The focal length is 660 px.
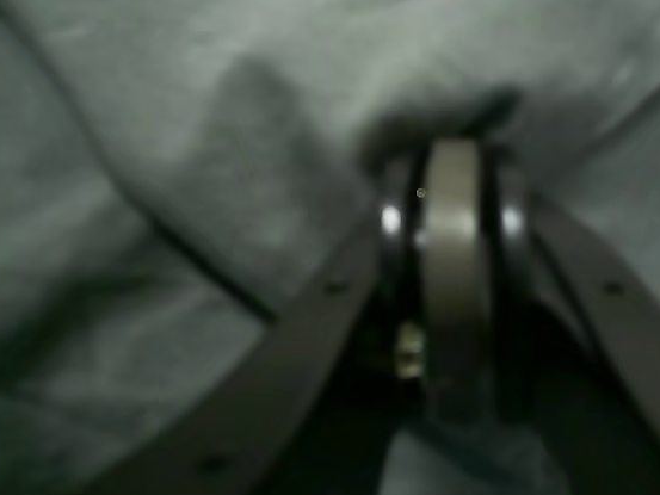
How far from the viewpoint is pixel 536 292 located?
85 mm

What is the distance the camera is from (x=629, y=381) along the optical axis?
62 millimetres

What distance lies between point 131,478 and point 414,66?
0.263 ft

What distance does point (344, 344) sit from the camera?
0.075 meters

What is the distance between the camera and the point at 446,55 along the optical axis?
0.368 ft

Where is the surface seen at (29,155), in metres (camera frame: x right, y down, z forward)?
(-0.059, -0.019, 0.147)

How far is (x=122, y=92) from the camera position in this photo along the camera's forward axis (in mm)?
125

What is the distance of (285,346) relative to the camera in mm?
76

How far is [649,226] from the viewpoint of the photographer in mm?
125

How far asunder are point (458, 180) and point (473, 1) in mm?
44

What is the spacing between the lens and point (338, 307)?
8.2 cm

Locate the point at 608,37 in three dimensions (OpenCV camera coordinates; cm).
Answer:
(5.3, -4.1, 11.8)

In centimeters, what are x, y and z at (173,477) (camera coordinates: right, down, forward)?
(-1.3, 1.9, 5.9)

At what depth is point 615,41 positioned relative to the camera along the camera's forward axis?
11.8 cm
